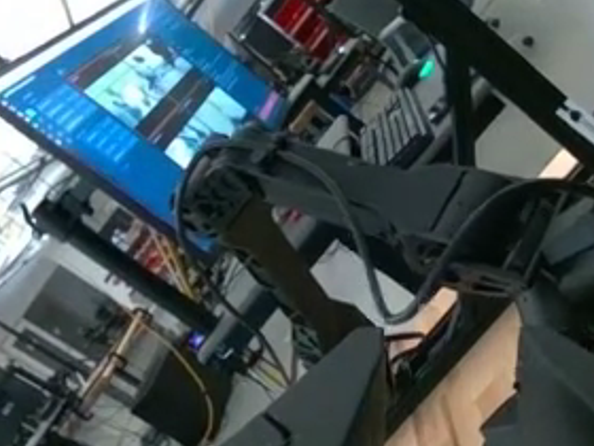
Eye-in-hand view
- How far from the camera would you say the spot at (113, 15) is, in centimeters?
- roughly 144.0 centimeters
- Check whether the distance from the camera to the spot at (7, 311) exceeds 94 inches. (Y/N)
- Y
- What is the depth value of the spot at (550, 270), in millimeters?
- roughly 397 millimeters
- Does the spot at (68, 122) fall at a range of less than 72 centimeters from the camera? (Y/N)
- N
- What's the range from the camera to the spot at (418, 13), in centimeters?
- roughly 65.8 centimeters
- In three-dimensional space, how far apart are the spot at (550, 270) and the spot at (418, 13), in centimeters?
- roughly 35.0 centimeters
